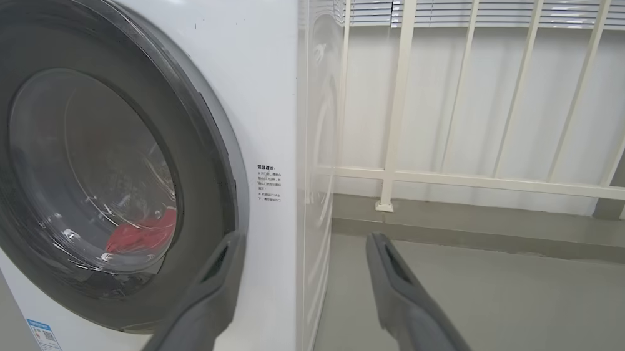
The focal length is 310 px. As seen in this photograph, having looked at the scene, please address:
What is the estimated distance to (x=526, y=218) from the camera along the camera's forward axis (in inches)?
48.06

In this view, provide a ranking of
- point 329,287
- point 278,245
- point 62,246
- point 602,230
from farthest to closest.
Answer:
point 602,230 > point 329,287 > point 62,246 > point 278,245

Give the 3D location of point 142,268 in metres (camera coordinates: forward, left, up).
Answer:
(0.449, 0.265, -0.145)

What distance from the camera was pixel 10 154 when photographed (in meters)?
0.43

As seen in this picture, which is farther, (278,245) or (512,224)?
(512,224)

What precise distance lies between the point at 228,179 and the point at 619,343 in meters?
0.99

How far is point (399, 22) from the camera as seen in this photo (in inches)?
40.44

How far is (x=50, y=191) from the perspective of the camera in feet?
1.55

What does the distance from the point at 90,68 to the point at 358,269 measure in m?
0.85

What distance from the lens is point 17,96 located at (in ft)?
1.28

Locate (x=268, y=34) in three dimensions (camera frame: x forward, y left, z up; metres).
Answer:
(0.313, 0.046, 0.143)

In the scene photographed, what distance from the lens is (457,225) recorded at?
3.791ft

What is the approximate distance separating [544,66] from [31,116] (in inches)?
53.86

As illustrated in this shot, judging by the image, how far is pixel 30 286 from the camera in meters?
0.52

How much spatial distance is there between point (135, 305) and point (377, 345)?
534 mm

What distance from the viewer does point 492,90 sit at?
3.578 feet

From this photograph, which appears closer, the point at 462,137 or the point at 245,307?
the point at 245,307

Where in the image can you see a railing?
[395,92]
